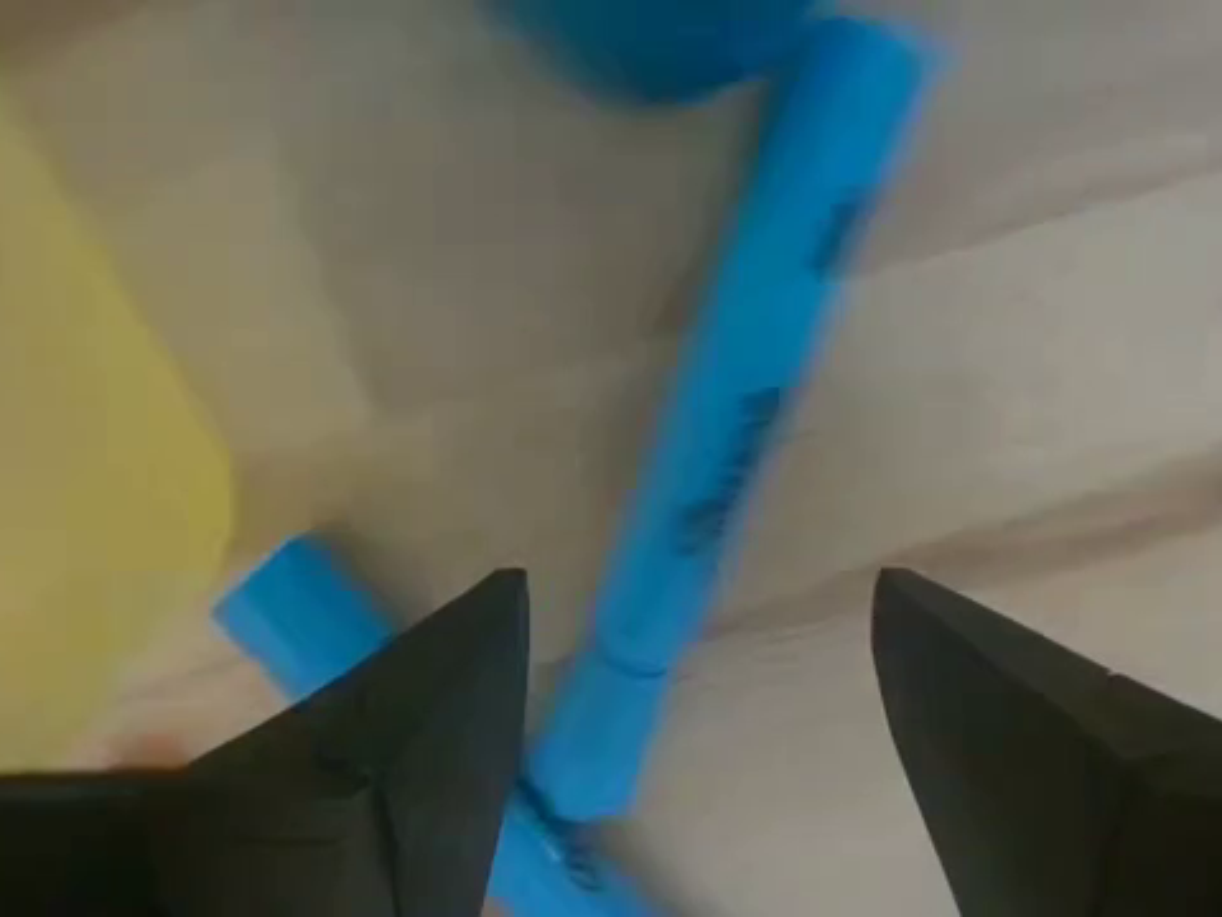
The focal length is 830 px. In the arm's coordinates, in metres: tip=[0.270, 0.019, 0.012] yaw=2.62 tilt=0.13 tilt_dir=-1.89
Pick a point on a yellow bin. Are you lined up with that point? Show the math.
Yellow bin: at (1, 434)
Spot straight below the gripper: (703, 569)
Error right in the picture: about -0.114 m
Error up in the picture: about 0.016 m
Picture right, in the arm's axes = (cos(yaw), sin(yaw)) = (cos(2.62), sin(2.62)) = (-0.867, 0.498)
Picture up, in the arm's axes = (-sin(yaw), cos(yaw)) = (-0.498, -0.867)
Move = error right * picture right + error up * picture up = -0.114 * (-0.867, 0.498) + 0.016 * (-0.498, -0.867) = (0.091, -0.071) m
Target = tip + move = (0.270, 0.019) + (0.091, -0.071) = (0.361, -0.052) m
Length of the move = sqrt(0.091^2 + (-0.071)^2) = 0.115 m
Lined up (within 0.02 m)? 0.115 >= 0.02, so no
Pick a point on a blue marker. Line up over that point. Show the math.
Blue marker: at (726, 459)
Spot straight below the gripper: (703, 569)
Error right in the picture: about 0.003 m
Error up in the picture: about 0.017 m
Picture right, in the arm's axes = (cos(yaw), sin(yaw)) = (cos(2.62), sin(2.62)) = (-0.867, 0.498)
Picture up, in the arm's axes = (-sin(yaw), cos(yaw)) = (-0.498, -0.867)
Move = error right * picture right + error up * picture up = 0.003 * (-0.867, 0.498) + 0.017 * (-0.498, -0.867) = (-0.011, -0.013) m
Target = tip + move = (0.270, 0.019) + (-0.011, -0.013) = (0.259, 0.006) m
Length of the move = sqrt((-0.011)^2 + (-0.013)^2) = 0.017 m
Lined up before moving (within 0.02 m)? 0.017 < 0.02, so yes
